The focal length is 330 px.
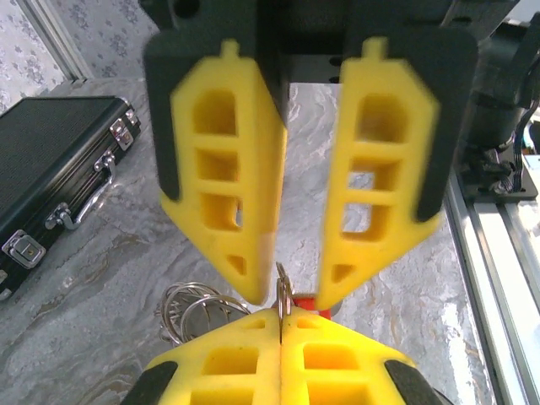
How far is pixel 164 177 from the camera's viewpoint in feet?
0.264

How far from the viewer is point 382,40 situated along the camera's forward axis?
64 millimetres

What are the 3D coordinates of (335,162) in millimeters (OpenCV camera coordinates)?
(13, -9, 72)

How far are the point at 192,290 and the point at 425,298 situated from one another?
0.667 feet

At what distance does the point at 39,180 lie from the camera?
0.369m

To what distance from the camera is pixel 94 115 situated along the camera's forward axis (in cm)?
44.8

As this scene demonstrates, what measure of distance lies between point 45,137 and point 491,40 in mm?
516

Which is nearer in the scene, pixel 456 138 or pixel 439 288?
pixel 456 138

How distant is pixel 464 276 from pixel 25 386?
0.402 metres

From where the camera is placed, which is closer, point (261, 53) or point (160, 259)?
point (261, 53)

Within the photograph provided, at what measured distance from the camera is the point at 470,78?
0.209 feet

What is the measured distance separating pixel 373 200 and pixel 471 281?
0.278 meters

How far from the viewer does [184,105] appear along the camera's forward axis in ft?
0.243

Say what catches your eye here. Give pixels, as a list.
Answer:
- keyring [283,285]

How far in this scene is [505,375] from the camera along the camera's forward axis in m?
0.243

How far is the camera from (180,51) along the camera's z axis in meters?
0.071

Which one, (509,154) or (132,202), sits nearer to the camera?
(509,154)

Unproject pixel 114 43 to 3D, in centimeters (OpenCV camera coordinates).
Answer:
(-34.9, -34.9, 71.6)
